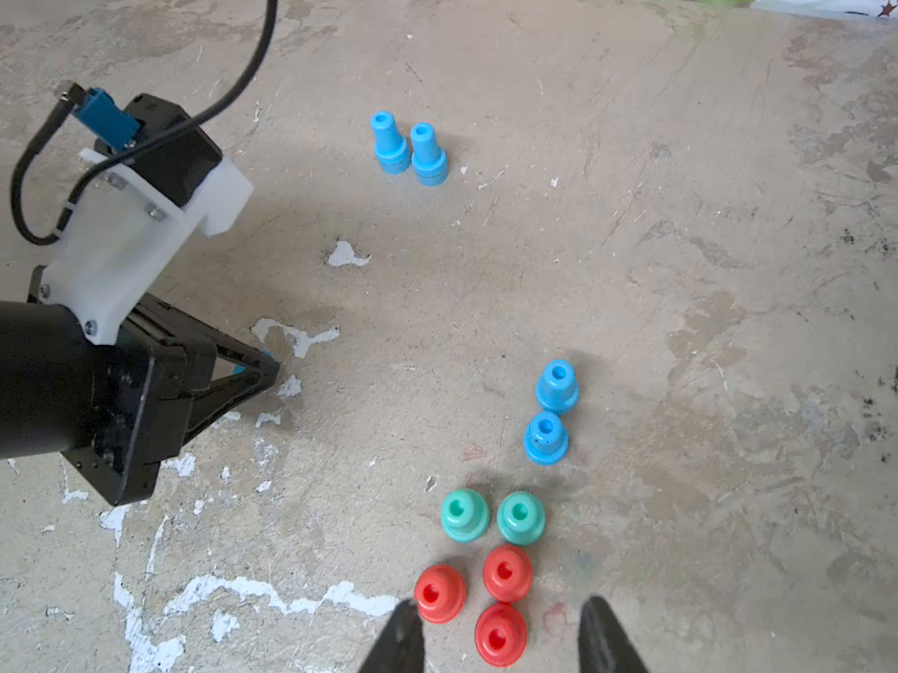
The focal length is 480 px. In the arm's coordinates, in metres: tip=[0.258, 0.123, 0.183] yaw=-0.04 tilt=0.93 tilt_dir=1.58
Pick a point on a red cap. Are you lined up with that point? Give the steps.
Red cap: at (501, 630)
Going straight down, the gripper lands at: (518, 617)
Offset right in the image ≈ -0.008 m
Offset up in the image ≈ -0.004 m
Image right, in the arm's axes = (cos(yaw), sin(yaw)) = (cos(-0.04), sin(-0.04)) = (0.999, -0.040)
Image up, in the arm's axes = (-sin(yaw), cos(yaw)) = (0.040, 0.999)
Move = offset right · image right + offset up · image up = -0.008 · (0.999, -0.040) + (-0.004) · (0.040, 0.999) = (-0.008, -0.004) m
New position = tip + move = (0.258, 0.123) + (-0.008, -0.004) = (0.250, 0.119) m
Distance to move = √((-0.008)² + (-0.004)²) = 0.009 m
Lined up (within 0.02 m)? 0.009 < 0.02, so yes
